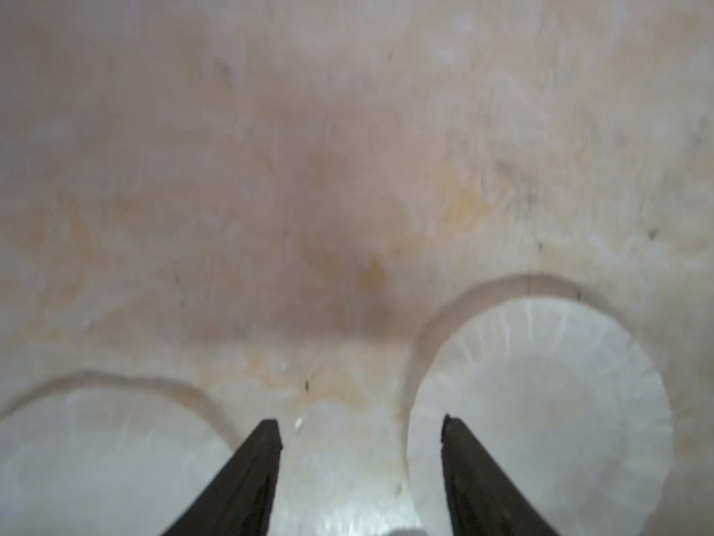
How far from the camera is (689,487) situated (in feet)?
0.48

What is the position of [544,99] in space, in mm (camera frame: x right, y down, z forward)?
(88, -74, 140)

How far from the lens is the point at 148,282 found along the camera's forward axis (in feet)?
0.41

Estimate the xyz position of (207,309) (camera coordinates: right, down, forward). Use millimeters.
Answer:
(-63, 16, 127)

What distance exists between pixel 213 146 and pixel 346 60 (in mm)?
68

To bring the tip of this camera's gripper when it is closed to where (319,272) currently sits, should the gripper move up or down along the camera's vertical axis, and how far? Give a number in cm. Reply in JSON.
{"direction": "up", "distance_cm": 4.8}

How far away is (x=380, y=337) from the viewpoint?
133 mm

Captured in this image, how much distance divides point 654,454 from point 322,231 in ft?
0.58

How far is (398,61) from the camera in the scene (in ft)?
0.44

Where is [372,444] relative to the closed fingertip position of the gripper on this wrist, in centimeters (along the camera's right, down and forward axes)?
(0.6, 2.3, 3.7)

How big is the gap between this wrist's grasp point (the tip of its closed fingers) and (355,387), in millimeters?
37

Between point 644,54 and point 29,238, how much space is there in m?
0.29

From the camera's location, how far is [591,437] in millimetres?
137

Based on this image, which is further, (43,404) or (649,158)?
(649,158)

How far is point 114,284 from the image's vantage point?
0.408ft

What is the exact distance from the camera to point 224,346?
0.13m

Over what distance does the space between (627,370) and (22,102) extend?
28.0 cm

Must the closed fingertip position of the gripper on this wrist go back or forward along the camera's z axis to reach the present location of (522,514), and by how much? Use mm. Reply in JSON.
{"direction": "back", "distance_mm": 37}

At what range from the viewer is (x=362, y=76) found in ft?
0.44

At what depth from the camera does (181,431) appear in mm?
123

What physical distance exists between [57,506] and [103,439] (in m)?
0.03

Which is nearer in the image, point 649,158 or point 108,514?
point 108,514

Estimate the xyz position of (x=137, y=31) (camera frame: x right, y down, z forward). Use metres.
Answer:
(-0.092, -0.093, 0.125)

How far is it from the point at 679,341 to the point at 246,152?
0.22 metres
